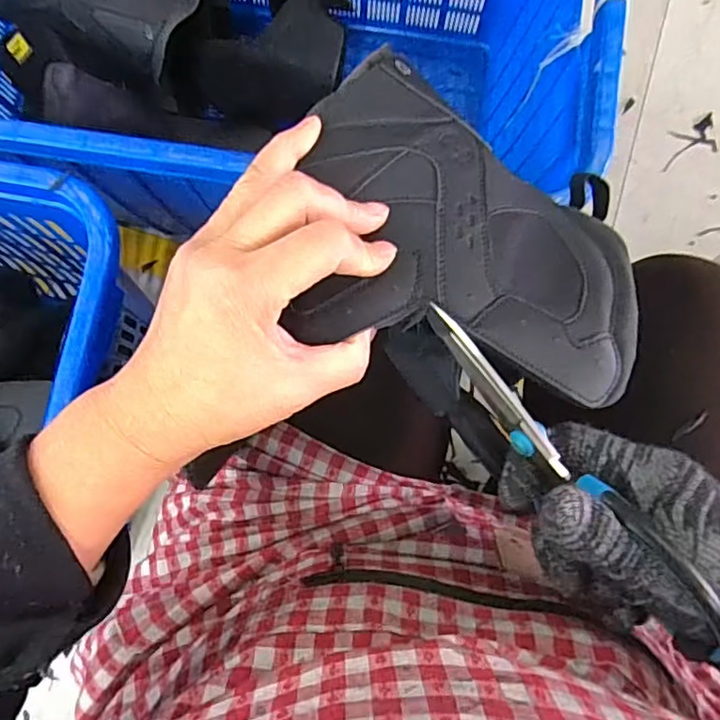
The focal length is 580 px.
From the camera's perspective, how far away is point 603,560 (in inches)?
9.47

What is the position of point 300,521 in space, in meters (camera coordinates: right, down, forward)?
(-0.038, 0.103, 0.373)

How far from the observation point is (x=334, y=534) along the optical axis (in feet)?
1.177

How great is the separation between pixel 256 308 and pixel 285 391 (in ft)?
0.129

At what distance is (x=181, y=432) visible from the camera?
243 mm

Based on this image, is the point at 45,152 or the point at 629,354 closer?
the point at 629,354

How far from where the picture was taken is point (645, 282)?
417 millimetres

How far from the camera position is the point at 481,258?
28.5 centimetres

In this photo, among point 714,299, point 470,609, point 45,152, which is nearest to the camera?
point 470,609

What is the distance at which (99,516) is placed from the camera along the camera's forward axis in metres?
0.246

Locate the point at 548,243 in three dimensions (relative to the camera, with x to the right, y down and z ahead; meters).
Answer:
(0.097, -0.060, 0.300)

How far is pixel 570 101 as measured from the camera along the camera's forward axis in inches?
22.84

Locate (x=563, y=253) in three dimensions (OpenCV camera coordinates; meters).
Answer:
(0.104, -0.054, 0.298)

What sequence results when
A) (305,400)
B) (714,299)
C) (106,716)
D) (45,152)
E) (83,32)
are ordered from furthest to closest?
1. (83,32)
2. (45,152)
3. (714,299)
4. (106,716)
5. (305,400)

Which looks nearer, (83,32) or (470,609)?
(470,609)

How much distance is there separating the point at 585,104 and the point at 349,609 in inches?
19.46

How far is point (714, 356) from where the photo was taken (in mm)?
401

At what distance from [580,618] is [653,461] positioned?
0.296 feet

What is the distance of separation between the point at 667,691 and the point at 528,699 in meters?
0.128

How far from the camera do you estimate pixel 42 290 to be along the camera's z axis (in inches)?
24.09

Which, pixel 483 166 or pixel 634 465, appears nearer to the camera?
pixel 634 465

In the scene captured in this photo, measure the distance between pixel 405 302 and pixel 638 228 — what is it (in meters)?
0.792

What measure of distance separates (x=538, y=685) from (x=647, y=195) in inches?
35.57
